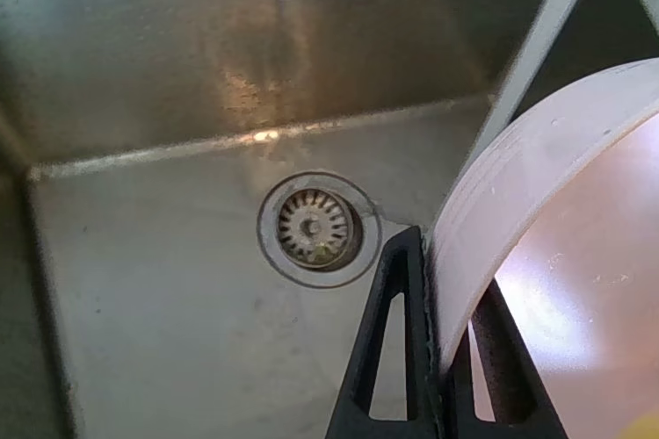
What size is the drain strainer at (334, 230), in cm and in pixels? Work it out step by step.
Actual size ≈ 11.6 cm
Edges: (257, 230), (380, 230)
Size in the image = 380 − 257 = 123 px
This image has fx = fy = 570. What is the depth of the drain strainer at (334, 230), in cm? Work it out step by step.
Depth = focal length × actual size ÷ size in the image = 570 × 11.6 ÷ 123 = 53.8 cm
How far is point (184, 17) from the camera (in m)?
0.390
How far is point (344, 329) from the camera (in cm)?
51.5
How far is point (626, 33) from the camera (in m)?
0.453
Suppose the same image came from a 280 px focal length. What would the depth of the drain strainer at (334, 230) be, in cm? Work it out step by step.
Depth = focal length × actual size ÷ size in the image = 280 × 11.6 ÷ 123 = 26.4 cm
